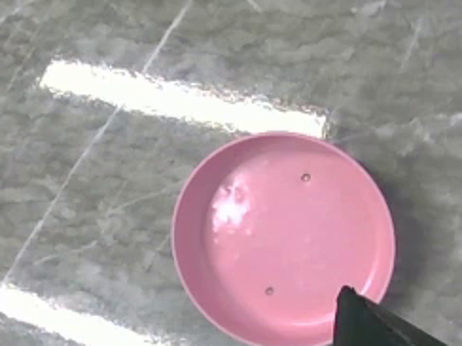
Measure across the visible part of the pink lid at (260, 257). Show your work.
Physical size ≈ 11.0 cm
Edge pixels: (201, 310), (361, 169)
Size in pixels = √((361 - 201)² + (310 - 169)²) = 213 px
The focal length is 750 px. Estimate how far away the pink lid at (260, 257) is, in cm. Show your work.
Distance = focal length × physical size / size in pixels = 750 × 11.0 / 213 = 38.7 cm
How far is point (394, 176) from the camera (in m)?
0.378
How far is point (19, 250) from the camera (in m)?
0.472
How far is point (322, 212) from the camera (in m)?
0.380
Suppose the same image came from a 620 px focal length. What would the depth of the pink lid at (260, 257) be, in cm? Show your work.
Distance = focal length × physical size / size in pixels = 620 × 11.0 / 213 = 32.0 cm
